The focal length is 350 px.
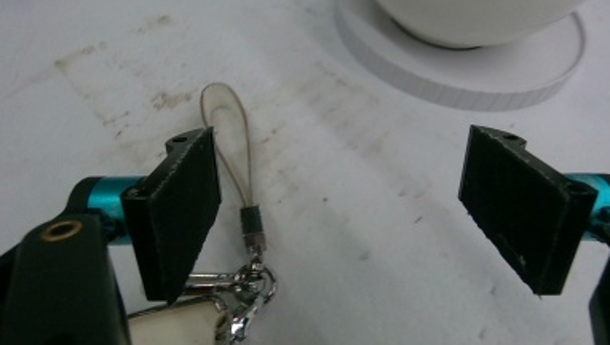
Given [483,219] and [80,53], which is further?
[80,53]

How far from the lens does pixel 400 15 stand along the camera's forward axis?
190 millimetres

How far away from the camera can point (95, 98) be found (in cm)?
18.7

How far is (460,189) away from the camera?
4.78 inches

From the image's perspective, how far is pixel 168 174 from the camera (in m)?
0.08

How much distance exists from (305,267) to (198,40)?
15.5cm

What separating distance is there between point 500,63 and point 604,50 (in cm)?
10.2

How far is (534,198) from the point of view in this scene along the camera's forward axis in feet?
0.27

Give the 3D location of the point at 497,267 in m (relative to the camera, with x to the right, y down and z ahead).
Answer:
(0.086, 0.042, 0.152)

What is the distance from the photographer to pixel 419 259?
0.500 ft

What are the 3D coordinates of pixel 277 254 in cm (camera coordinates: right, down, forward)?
(-1.2, 3.5, 15.0)

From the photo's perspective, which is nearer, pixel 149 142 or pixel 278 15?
pixel 149 142

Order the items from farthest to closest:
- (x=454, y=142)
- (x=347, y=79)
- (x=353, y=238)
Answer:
(x=347, y=79) → (x=454, y=142) → (x=353, y=238)

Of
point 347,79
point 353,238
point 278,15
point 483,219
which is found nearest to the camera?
point 483,219

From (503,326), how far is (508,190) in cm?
7.9

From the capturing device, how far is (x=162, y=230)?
3.08 inches

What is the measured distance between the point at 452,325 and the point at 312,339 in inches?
2.24

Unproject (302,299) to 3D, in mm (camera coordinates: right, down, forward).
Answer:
(-1, 51, 141)

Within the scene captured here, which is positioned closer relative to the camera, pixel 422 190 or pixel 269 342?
pixel 269 342

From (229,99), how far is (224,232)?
0.258 feet

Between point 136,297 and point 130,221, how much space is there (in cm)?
7.6

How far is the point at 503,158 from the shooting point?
3.67 inches

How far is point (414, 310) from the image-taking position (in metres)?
0.14
